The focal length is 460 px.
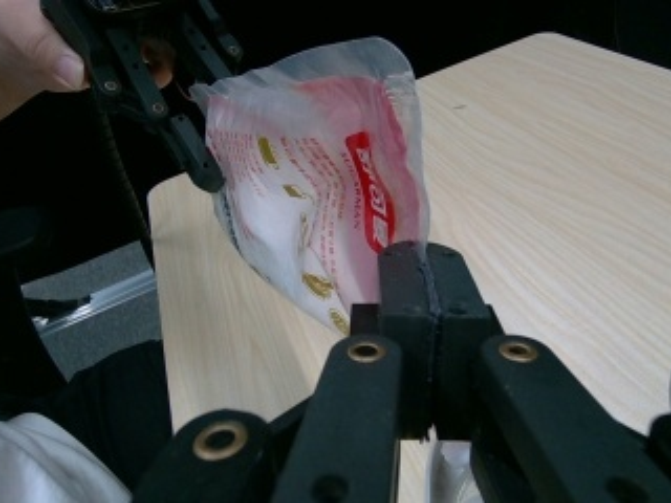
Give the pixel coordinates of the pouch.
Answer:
(311, 198)

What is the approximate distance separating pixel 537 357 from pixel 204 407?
0.30 metres

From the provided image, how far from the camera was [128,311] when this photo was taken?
4.415 feet

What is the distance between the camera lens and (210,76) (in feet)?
0.87

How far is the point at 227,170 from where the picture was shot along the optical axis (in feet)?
0.78

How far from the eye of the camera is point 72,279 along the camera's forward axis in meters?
1.49

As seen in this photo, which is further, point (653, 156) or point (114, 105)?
point (653, 156)

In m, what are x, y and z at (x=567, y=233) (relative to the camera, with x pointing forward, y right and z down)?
(0.350, 0.186, -0.014)

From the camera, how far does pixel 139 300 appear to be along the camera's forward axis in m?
1.36

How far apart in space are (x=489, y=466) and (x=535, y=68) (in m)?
0.60

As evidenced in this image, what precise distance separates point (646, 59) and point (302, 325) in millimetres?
1485

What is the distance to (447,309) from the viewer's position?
0.08 metres

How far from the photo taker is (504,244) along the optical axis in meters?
0.36

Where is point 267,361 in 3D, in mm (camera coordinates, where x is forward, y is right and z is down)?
(340, -49, 81)

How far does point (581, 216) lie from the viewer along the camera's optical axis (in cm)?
35.9

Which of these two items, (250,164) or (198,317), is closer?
(250,164)

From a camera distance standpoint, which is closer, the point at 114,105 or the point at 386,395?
the point at 386,395

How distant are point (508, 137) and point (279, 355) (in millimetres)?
322
